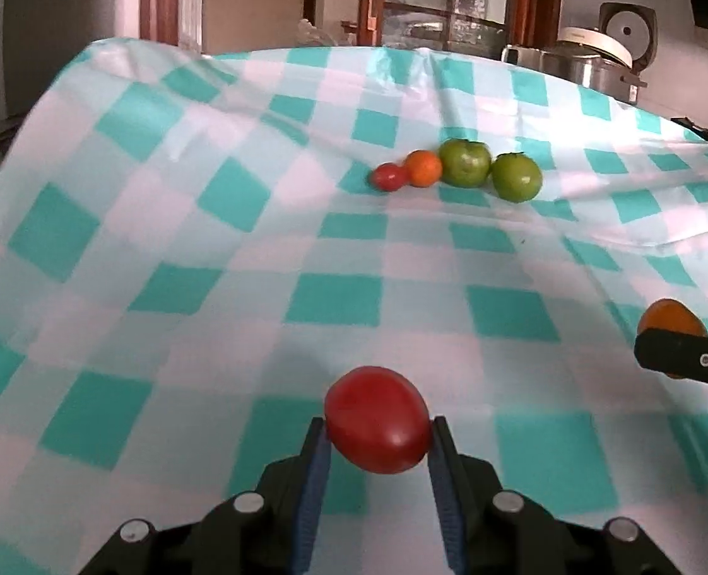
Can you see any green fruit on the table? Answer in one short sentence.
Yes, there is green fruit on the table.
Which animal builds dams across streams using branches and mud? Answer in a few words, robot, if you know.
The beaver
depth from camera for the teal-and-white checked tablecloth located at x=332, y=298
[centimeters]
about 24.7 cm
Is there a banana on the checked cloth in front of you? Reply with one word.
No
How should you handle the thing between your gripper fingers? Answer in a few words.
Gently, without squeezing hard.
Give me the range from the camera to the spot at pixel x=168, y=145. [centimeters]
about 28.4 cm
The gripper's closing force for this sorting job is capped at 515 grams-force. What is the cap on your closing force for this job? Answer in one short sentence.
My closing force is capped at 515 grams-force.
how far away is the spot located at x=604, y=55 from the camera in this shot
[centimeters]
about 82.1 cm
